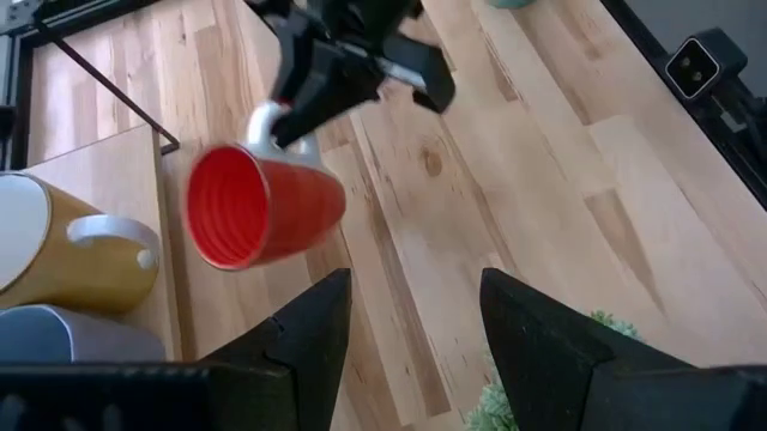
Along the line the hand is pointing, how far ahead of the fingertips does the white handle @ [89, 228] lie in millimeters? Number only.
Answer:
142
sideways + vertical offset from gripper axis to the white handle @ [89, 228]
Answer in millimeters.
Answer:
left by 209 / down by 38
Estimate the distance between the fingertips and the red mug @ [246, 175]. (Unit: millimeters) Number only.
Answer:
207
